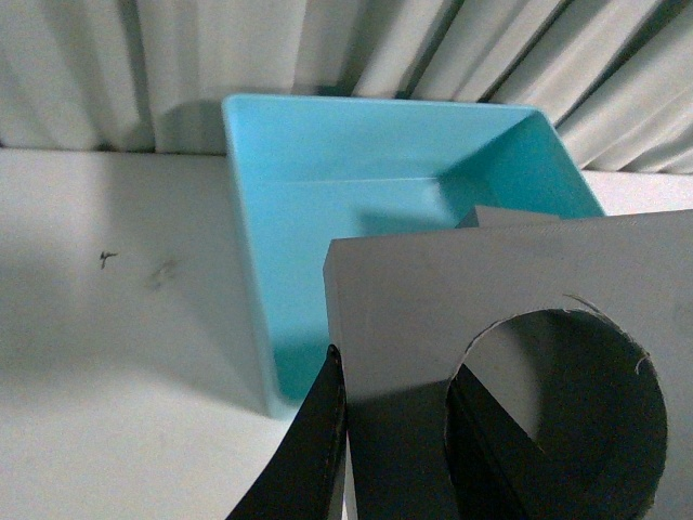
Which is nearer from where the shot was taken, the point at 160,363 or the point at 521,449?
the point at 521,449

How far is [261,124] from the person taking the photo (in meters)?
0.353

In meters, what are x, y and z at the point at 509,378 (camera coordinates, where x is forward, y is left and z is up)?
(0.106, -0.040, -0.028)

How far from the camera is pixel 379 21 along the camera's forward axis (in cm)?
32.6

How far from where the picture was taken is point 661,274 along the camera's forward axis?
0.096 meters

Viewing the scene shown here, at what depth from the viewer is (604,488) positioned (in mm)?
102

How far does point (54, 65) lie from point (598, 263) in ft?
1.187

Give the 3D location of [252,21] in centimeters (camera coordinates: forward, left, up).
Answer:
(29.2, 6.4, 16.7)

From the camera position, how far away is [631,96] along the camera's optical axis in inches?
17.66

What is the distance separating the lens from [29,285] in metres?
0.322

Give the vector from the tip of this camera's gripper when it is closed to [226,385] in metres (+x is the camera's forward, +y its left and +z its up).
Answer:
(0.223, 0.099, -0.068)

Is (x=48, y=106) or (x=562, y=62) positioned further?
(x=562, y=62)

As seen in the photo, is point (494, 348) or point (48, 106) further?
point (48, 106)

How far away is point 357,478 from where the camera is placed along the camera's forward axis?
0.083 m

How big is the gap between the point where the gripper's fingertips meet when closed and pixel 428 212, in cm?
37.8

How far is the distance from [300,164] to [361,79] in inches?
3.68

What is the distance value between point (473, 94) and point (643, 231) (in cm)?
34.9

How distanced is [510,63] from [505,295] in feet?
1.218

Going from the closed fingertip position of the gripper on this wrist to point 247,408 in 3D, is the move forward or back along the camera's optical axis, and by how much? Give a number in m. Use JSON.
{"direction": "forward", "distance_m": 0.218}

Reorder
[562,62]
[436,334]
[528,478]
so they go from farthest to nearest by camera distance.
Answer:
[562,62]
[436,334]
[528,478]

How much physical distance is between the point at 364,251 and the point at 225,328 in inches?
10.90

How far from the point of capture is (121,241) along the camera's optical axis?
0.357m

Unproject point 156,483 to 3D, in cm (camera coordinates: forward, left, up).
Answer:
(28.3, 12.5, -14.3)

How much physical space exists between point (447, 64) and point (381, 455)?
14.14 inches

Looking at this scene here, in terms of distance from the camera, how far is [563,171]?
41.2 centimetres

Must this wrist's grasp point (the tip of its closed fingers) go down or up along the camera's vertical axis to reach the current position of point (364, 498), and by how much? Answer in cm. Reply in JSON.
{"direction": "down", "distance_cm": 2.3}

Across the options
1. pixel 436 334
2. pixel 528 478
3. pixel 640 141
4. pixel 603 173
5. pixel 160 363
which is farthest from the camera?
pixel 603 173
